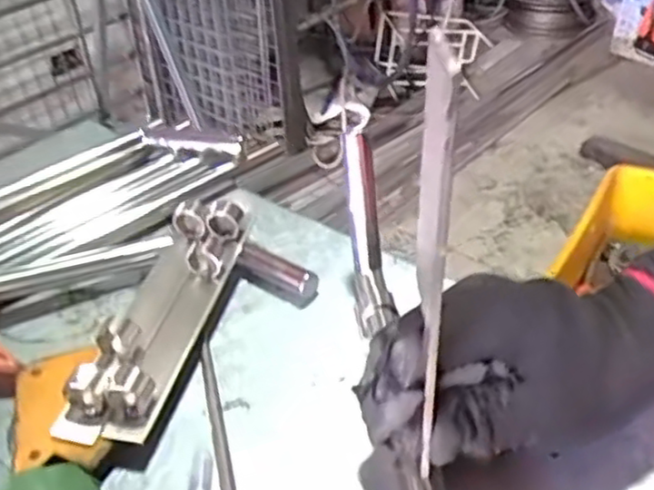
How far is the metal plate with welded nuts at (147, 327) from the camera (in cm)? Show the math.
Opposite edges: (217, 199), (87, 445)
Physical size ≈ 17.0 cm
Size in the image = √((217 − 87)² + (445 − 199)²) = 278 px
Focal length ≈ 690 px
Distance from the camera = focal length × physical size ÷ size in the image = 690 × 17.0 ÷ 278 = 42.2 cm
